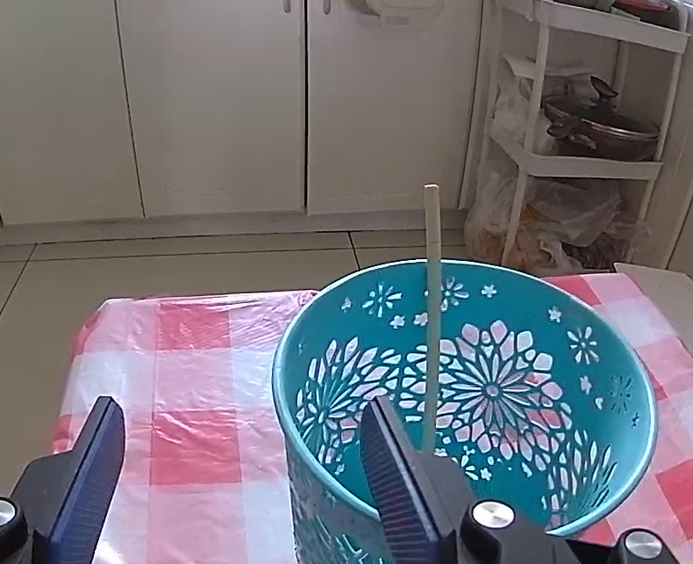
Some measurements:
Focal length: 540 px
(1) How long would a straight line from the white trolley at pixel [576, 123] to the teal basket at pixel [331, 545] be, in inches? Return JSON.
Solution: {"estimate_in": 38.1}
(2) Which is closer to the camera if you compare the teal basket at pixel [331, 545] and the white trolley at pixel [576, 123]? Return JSON.
Solution: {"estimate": "teal basket"}
(3) Can you tell how far the pink checked tablecloth at pixel [208, 369] is from the camera, in inches? Return JSON.
Solution: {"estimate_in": 14.3}
(4) Judging by depth only, is point [322, 96] nearer to the viewer than point [219, 322]? Return JSON.
Solution: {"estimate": false}
(5) Answer this for the image: point [660, 524] closer to the camera than point [578, 468]? Return JSON.
Solution: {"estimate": false}
(6) which one is more distant point [486, 369] or point [453, 194]
Return JSON.
Solution: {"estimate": "point [453, 194]"}
(7) Looking at this photo, what's the depth of point [151, 128], in inches? Return JSON.
Solution: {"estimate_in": 40.8}
(8) How far do you reckon the pink checked tablecloth at pixel [208, 369] is from point [660, 524], in inches? Return JSON.
Solution: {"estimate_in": 13.0}
